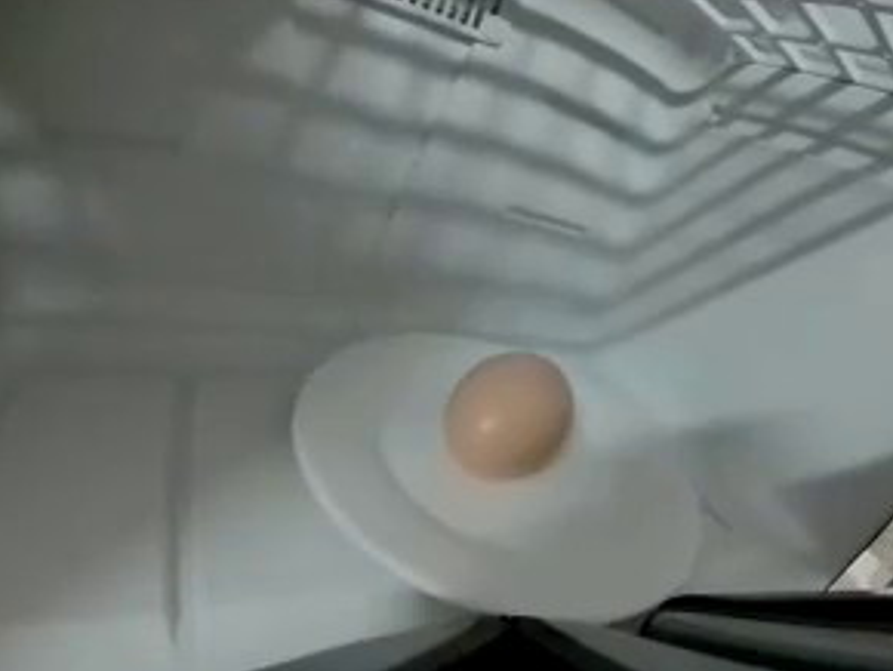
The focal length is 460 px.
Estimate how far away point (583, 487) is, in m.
0.155
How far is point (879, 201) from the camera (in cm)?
16.1
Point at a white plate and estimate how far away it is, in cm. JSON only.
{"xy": [561, 524], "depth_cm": 14.2}
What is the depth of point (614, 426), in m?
0.188
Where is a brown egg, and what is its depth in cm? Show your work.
Location: (506, 420)
Opposite edges: (444, 417), (574, 417)
Span in the image = 574 - 444 = 130 px
Real span ~ 4.1 cm
Depth = focal length * real span / span in the image = 460 * 4.1 / 130 = 14.5 cm
